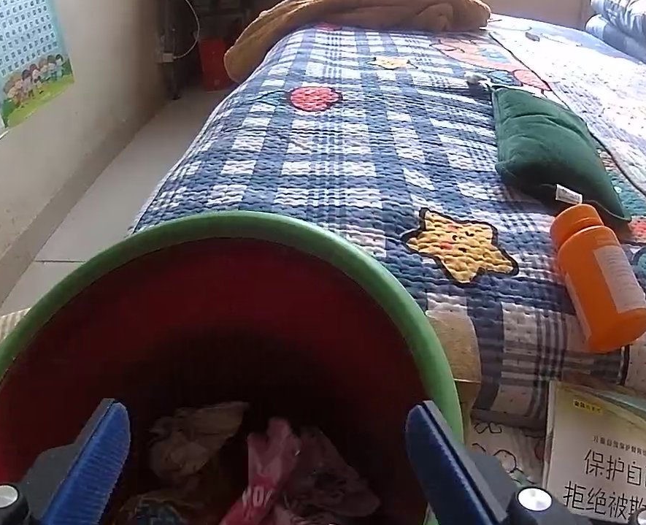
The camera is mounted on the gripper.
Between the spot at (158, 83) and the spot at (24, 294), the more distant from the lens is the spot at (158, 83).
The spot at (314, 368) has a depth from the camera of 28.3 cm.
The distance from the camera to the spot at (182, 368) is 29.7 cm.
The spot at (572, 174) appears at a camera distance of 42.8 cm.
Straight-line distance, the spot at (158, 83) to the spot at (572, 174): 203.3 cm.
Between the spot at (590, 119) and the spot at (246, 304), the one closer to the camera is the spot at (246, 304).
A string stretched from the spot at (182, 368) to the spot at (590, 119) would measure 74.5 cm.
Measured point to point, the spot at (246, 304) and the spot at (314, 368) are 6.1 cm apart.
